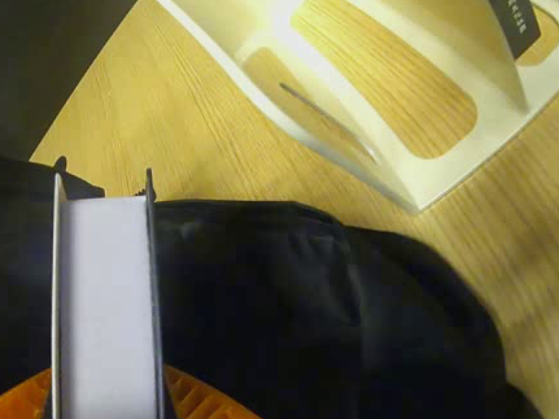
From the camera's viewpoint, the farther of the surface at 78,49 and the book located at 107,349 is the surface at 78,49.
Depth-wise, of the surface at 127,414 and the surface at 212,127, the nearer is the surface at 127,414.
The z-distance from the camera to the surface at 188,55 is 0.402 metres.
